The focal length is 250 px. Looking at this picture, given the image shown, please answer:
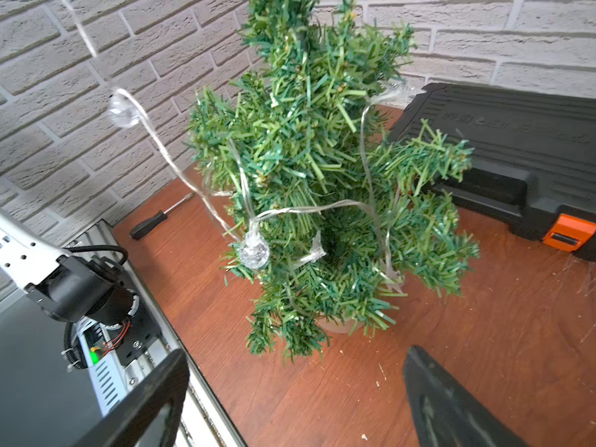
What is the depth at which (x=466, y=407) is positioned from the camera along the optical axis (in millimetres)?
66

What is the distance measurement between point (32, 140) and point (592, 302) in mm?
982

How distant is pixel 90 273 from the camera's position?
37.1cm

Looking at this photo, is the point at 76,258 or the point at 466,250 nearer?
the point at 466,250

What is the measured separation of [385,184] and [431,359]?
11.0 cm

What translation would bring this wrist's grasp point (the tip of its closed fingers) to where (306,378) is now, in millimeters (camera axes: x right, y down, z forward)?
(11, 147, 249)

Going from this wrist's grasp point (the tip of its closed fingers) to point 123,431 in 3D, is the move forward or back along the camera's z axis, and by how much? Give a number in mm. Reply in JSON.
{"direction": "back", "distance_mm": 37}

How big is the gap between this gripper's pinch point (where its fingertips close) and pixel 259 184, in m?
0.077

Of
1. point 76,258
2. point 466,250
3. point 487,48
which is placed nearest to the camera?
point 466,250

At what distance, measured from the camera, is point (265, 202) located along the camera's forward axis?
0.136 metres

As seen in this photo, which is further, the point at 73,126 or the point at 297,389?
the point at 73,126

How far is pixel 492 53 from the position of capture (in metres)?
0.465

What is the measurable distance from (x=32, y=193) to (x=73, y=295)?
0.362 m

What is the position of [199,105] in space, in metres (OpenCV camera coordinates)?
(-0.072, -0.081, 0.183)

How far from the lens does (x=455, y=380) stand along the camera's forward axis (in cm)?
7.4

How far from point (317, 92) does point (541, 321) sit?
1.297ft

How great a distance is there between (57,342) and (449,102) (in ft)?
2.790

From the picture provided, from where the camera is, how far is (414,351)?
91mm

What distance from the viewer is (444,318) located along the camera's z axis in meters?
0.347

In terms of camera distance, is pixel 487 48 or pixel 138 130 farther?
pixel 138 130

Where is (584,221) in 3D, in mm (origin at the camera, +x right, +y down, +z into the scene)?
(359, -3, 316)

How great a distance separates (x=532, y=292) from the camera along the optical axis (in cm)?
34.1

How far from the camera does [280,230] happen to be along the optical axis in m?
0.144

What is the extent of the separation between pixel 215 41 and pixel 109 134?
14.14 inches

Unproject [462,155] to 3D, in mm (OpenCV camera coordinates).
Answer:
(91, -35, 138)

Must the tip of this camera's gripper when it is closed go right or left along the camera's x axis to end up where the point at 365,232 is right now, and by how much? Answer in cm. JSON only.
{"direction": "right", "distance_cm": 5.4}

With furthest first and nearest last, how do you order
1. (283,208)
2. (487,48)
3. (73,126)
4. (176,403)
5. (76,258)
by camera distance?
(73,126)
(487,48)
(76,258)
(283,208)
(176,403)
